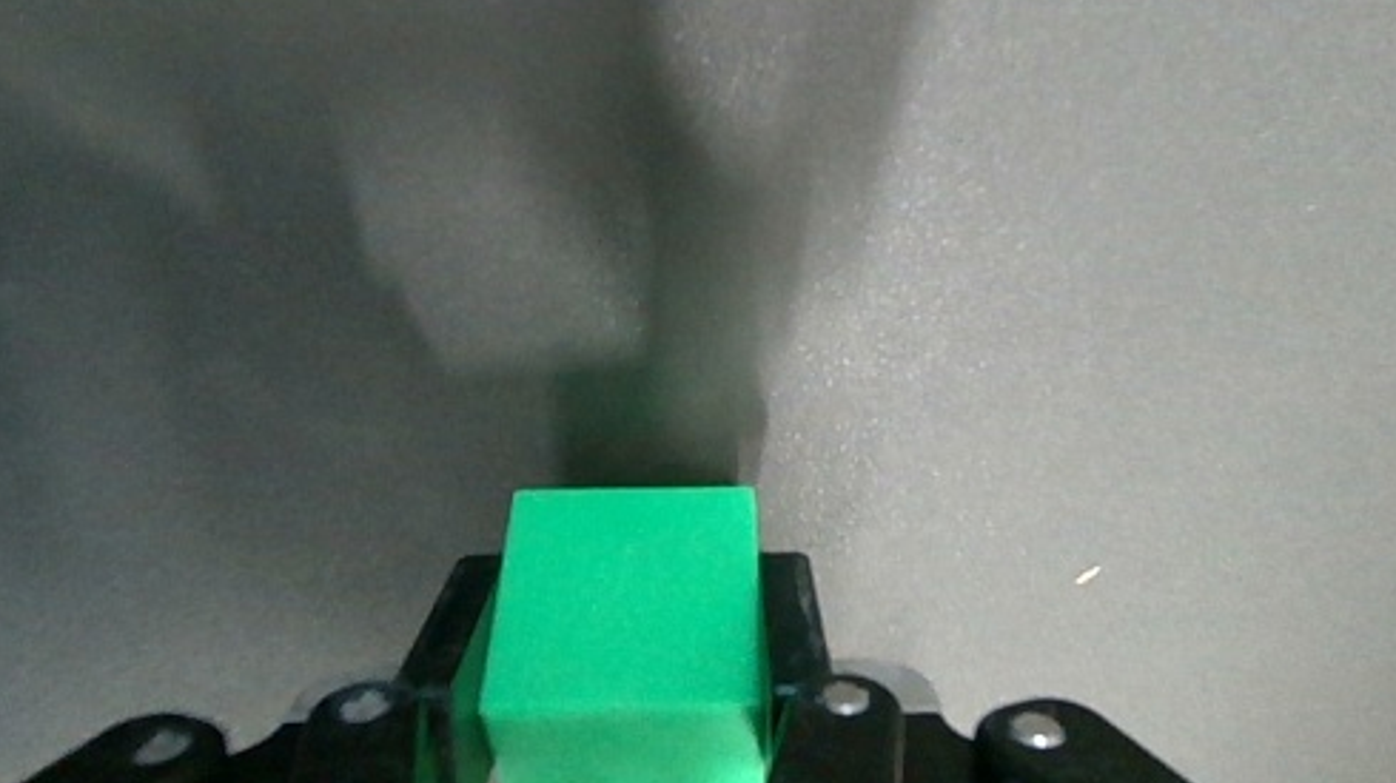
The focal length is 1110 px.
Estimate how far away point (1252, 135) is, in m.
0.139
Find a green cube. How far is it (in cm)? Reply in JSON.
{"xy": [622, 704], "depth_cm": 12.2}
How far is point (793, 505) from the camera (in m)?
0.169
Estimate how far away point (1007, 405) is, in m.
0.161
